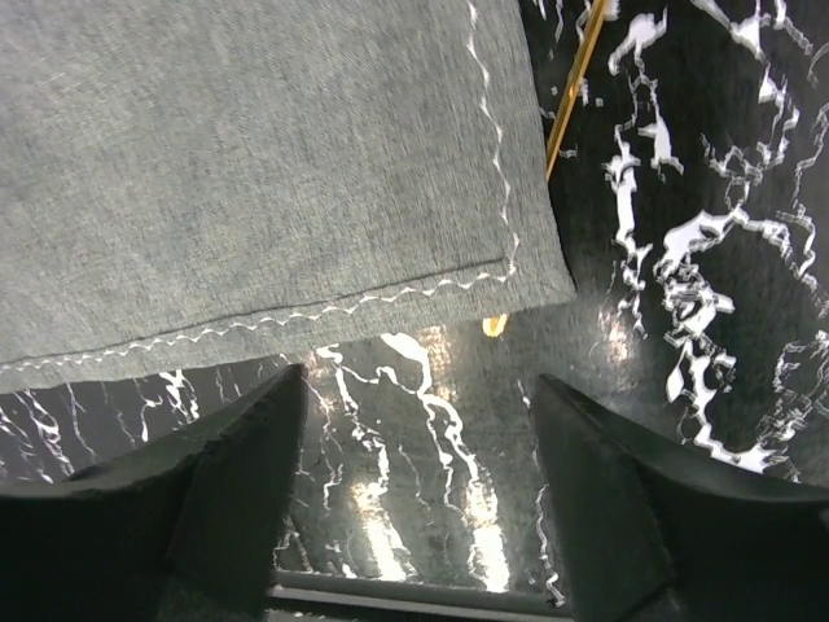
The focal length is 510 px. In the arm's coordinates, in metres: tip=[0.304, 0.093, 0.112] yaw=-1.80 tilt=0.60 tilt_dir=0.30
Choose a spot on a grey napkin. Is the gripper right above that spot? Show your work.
Grey napkin: pixel (240, 180)
Spot straight below the gripper: (486, 287)
Gap right in the image ≈ -0.128 m
Gap up in the image ≈ 0.046 m
Image right, in the arm's axes = (cos(yaw), sin(yaw)) = (cos(-1.80), sin(-1.80)) = (-0.227, -0.974)
Image up, in the arm's axes = (-sin(yaw), cos(yaw)) = (0.974, -0.227)
Move = gap right × image right + gap up × image up = -0.128 × (-0.227, -0.974) + 0.046 × (0.974, -0.227) = (0.074, 0.114) m
Target = tip + move = (0.304, 0.093) + (0.074, 0.114) = (0.378, 0.207) m
Distance to move = √(0.074² + 0.114²) = 0.136 m
Lined up (within 0.02 m)? 0.136 ≥ 0.02, so no
